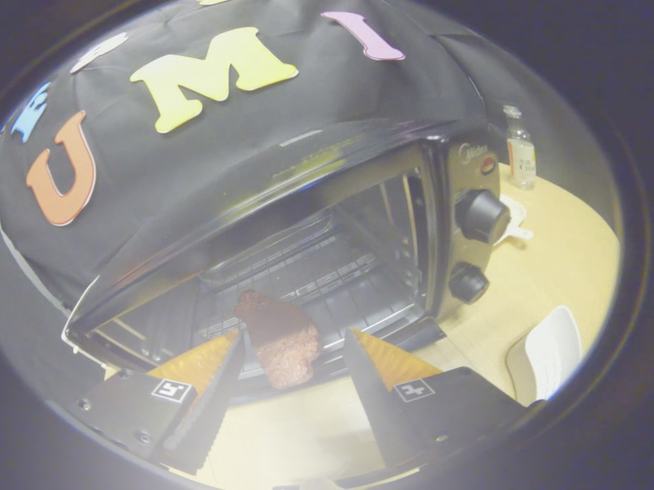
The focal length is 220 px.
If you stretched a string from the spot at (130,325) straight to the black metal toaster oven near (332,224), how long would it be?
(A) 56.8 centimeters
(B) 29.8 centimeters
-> B
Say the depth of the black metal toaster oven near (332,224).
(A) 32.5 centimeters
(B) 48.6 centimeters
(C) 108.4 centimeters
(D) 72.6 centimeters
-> A
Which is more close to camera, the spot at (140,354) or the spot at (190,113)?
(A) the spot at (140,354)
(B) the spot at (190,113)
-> A
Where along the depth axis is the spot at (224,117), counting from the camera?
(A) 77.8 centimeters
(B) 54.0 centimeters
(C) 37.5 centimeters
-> C
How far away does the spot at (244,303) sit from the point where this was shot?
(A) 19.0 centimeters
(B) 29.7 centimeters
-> A
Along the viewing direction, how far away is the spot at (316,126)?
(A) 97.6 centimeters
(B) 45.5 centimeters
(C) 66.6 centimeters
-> B
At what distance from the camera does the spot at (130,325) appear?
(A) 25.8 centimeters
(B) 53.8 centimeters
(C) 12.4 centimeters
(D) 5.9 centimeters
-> C
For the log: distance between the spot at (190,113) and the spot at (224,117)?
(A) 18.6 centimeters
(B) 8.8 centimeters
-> B
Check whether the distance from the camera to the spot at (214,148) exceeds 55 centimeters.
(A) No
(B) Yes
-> A
